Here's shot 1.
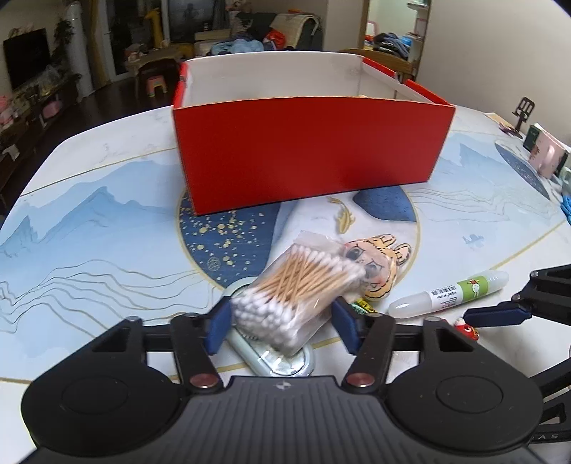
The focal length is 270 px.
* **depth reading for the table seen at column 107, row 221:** 239 mm.
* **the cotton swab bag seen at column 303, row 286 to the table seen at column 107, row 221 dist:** 219 mm.
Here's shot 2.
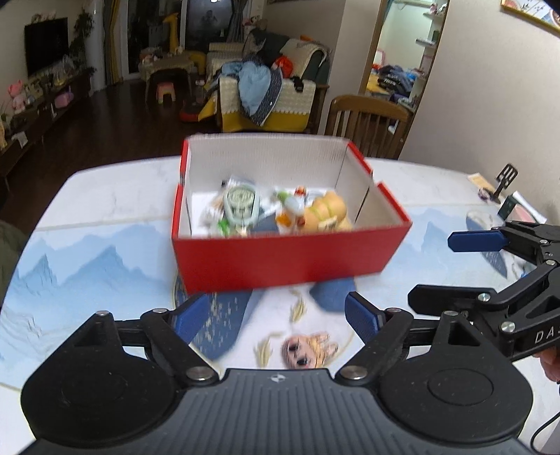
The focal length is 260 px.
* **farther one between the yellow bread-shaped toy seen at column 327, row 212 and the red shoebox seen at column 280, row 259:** The yellow bread-shaped toy.
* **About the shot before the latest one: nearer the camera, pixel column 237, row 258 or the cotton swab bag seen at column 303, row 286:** The cotton swab bag seen at column 303, row 286.
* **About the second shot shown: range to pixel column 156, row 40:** 3211 mm.
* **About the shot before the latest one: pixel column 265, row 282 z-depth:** 160 mm.
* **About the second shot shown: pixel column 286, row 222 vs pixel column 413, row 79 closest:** Pixel column 286, row 222.
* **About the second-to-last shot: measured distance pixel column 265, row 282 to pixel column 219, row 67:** 318 mm.
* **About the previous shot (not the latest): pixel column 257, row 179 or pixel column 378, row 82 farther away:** Pixel column 378, row 82.
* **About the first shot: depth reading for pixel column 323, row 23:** 1509 mm.
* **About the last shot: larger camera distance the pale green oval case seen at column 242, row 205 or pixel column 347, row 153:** Pixel column 347, row 153.
